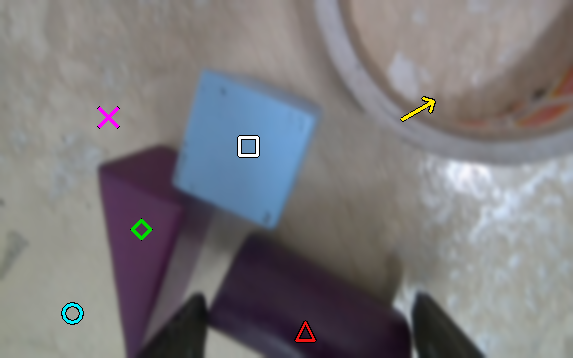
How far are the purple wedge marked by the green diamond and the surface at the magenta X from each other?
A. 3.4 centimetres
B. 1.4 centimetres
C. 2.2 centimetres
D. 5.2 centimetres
D.
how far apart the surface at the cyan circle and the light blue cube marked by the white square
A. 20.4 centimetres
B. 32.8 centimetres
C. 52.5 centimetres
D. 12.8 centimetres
D.
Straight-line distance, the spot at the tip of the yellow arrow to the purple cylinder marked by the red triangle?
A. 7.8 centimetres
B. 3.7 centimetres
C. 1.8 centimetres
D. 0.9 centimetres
A.
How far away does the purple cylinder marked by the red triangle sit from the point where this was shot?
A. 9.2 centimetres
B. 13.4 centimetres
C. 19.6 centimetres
A.
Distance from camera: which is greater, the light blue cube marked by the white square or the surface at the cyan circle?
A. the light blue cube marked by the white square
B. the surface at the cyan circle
B.
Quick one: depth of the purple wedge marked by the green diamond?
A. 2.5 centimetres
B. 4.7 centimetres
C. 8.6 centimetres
C.
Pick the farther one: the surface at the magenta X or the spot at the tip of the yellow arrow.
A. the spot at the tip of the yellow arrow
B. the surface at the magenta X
B.
